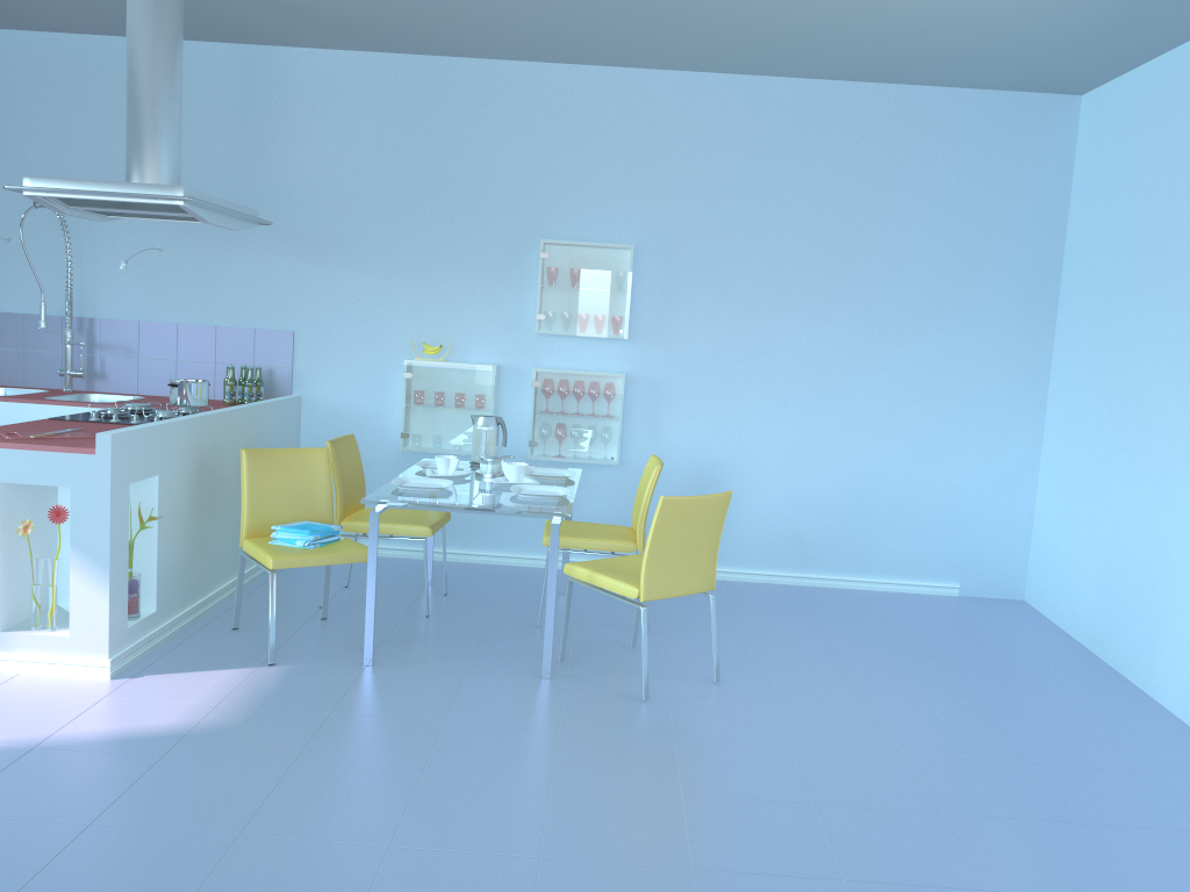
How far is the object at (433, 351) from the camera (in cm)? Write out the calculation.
Edges: (411, 349), (449, 353)
Physical span ≈ 19.0 cm
Span in pixels = √((449 − 411)² + (353 − 349)²) = 38 px
Focal length ≈ 1030 px
Distance from the camera = focal length × physical span / span in pixels = 1030 × 19.0 / 38 = 515.0 cm
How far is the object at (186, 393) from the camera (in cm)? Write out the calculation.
Edges: (169, 393), (208, 393)
Physical span ≈ 16.7 cm
Span in pixels = 208 − 169 = 39 px
Distance from the camera = focal length × physical span / span in pixels = 1030 × 16.7 / 39 = 441.1 cm
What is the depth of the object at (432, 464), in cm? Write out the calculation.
Edges: (416, 464), (469, 463)
Physical span ≈ 22.6 cm
Span in pixels = √((469 − 416)² + (464 − 463)²) = 53 px
Distance from the camera = focal length × physical span / span in pixels = 1030 × 22.6 / 53 = 439.2 cm
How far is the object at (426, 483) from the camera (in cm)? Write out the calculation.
Edges: (393, 479), (452, 486)
Physical span ≈ 22.6 cm
Span in pixels = √((452 − 393)² + (486 − 479)²) = 59 px
Distance from the camera = focal length × physical span / span in pixels = 1030 × 22.6 / 59 = 394.5 cm
